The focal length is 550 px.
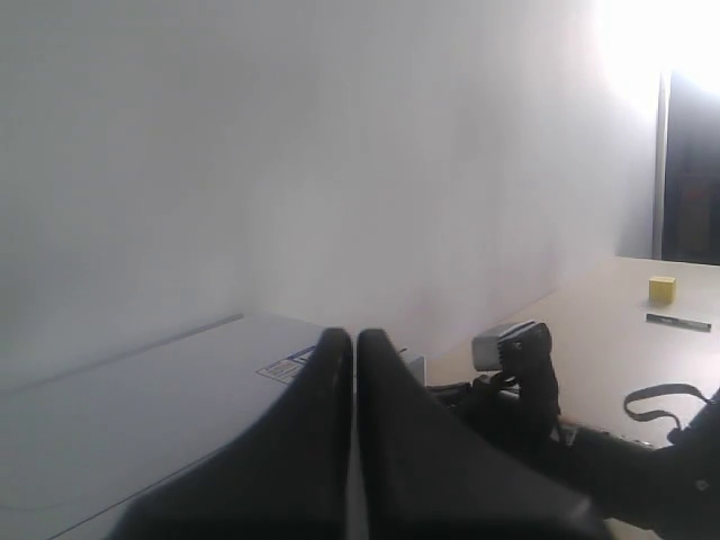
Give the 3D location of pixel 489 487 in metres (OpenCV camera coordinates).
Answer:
(0.014, 0.025, 0.057)

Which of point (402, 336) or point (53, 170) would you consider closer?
point (53, 170)

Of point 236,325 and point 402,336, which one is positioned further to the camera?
point 402,336

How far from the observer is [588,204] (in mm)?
1877

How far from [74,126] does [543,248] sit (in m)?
1.346

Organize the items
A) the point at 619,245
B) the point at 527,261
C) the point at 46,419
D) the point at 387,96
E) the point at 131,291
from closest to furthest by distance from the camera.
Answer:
the point at 46,419 → the point at 131,291 → the point at 387,96 → the point at 527,261 → the point at 619,245

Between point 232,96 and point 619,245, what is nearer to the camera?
point 232,96

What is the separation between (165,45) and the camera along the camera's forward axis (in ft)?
2.320

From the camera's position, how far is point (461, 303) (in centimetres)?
133.5

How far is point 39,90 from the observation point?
608 millimetres

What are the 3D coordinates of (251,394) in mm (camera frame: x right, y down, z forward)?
(-110, 155, 575)

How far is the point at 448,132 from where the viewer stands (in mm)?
1199

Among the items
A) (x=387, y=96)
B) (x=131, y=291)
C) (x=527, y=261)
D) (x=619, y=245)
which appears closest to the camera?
(x=131, y=291)

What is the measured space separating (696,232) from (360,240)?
106.43 inches

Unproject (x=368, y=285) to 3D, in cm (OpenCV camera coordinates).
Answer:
(2.0, 7.7, 106.5)

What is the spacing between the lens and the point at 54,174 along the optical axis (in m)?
0.629

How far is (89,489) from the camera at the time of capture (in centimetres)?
42.9

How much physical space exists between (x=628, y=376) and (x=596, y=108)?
1008 mm

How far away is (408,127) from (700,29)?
202.4cm

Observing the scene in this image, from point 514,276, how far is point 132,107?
1.129m

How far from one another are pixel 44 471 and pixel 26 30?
0.445 meters

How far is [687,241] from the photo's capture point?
3025 mm

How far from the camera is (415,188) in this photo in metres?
1.138
